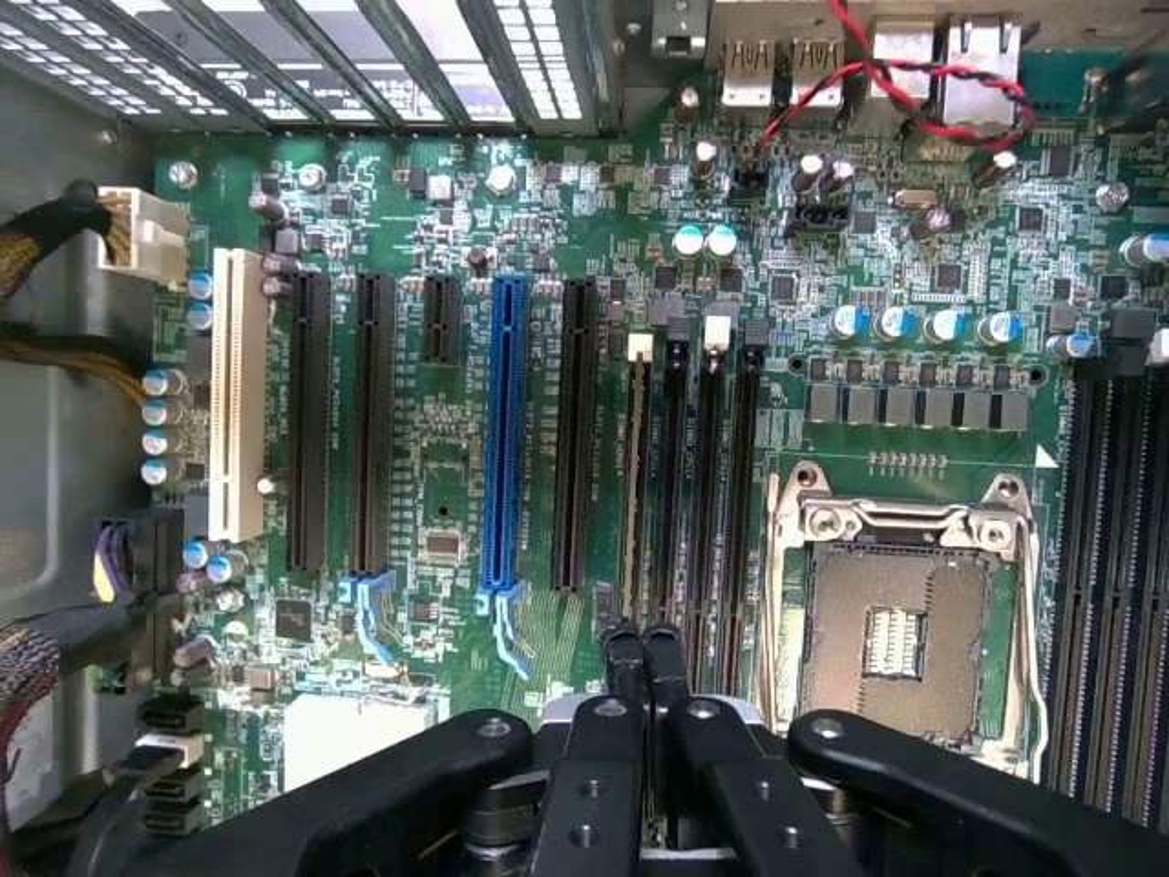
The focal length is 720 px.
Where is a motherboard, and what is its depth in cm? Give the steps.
Position in the image: (517, 393)
Opposite edges: (150, 463), (1071, 413)
Apparent size = sqrt((1071 - 150)**2 + (463 - 413)**2) = 922 px
Actual size ~ 27.1 cm
Depth = focal length * actual size / apparent size = 720 * 27.1 / 922 = 21.2 cm
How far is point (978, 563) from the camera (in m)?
0.202
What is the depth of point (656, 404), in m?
0.210
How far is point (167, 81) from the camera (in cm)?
18.5
